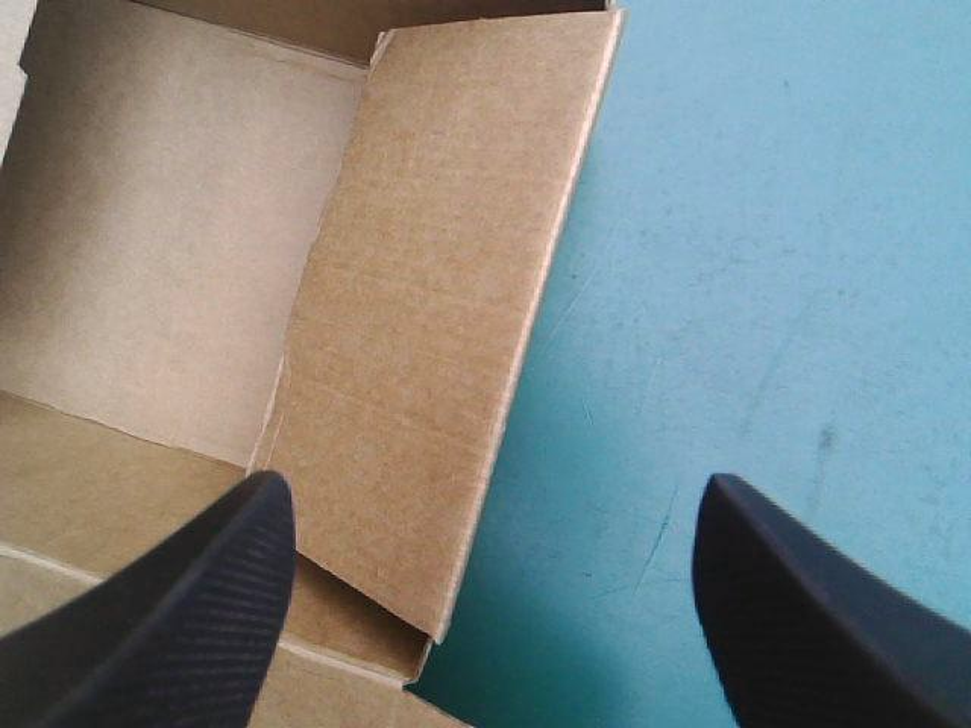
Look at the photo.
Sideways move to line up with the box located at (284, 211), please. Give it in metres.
Left by 0.087 metres
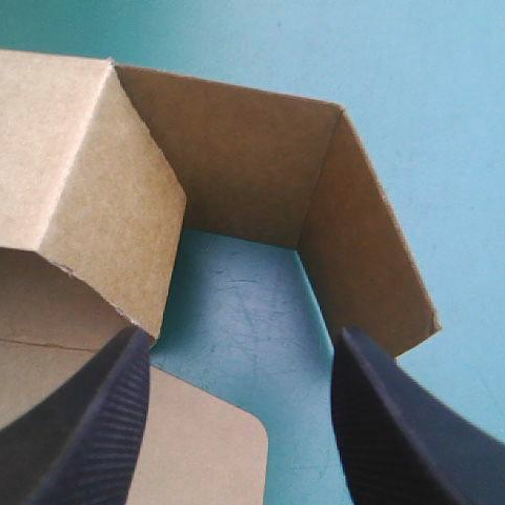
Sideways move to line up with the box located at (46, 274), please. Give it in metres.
Left by 0.136 metres
